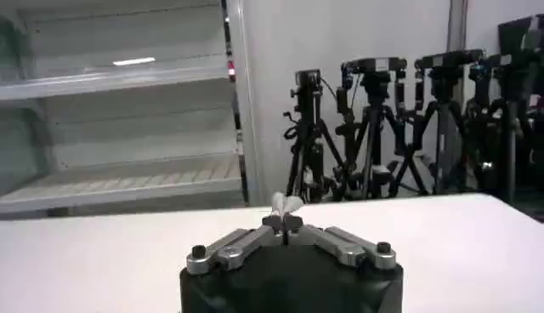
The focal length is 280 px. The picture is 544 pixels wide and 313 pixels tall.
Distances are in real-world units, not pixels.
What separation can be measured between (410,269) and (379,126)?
2.706 ft

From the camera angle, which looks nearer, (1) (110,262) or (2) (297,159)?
(1) (110,262)

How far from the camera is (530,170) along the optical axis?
3.291ft

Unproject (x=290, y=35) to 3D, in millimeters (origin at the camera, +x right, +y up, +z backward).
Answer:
(74, 632, -1403)

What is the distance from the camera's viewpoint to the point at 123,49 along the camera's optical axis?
121.7cm

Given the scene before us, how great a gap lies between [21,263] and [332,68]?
1.386 m

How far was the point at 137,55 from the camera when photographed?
4.018 ft

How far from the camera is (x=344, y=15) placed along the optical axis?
1.403m

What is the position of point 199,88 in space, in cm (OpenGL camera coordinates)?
(-33.4, 32.4, -123.3)

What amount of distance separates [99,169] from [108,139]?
0.467ft

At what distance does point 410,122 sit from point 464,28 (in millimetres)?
671

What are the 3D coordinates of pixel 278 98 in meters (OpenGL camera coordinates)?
(0.015, 0.329, -1.458)

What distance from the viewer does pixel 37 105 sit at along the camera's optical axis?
3.988 ft

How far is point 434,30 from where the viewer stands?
4.705ft

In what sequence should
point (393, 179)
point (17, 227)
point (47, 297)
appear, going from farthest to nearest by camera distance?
point (393, 179) > point (17, 227) > point (47, 297)

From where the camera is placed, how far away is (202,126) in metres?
1.273

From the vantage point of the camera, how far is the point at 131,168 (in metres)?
1.206

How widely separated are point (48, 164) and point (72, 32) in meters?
0.595

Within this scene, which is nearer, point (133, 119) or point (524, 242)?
point (524, 242)

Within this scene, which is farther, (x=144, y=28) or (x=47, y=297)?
(x=144, y=28)

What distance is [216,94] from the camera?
4.074 ft

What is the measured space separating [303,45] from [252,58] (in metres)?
0.262

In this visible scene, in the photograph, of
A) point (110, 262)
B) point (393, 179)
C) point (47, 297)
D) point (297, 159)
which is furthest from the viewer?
point (393, 179)
